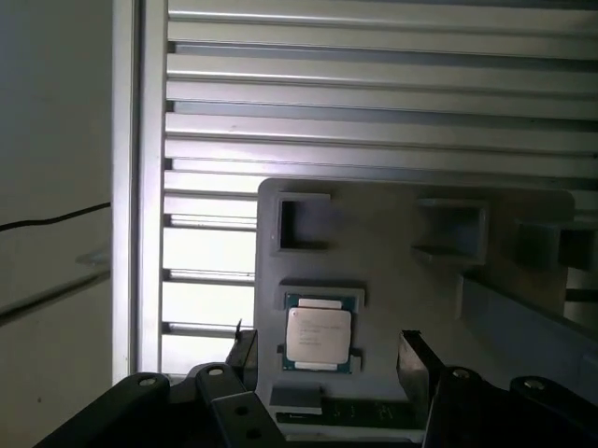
Between the point at (61,371) and the cpu near (320,339), the more distant from the lens is the point at (61,371).
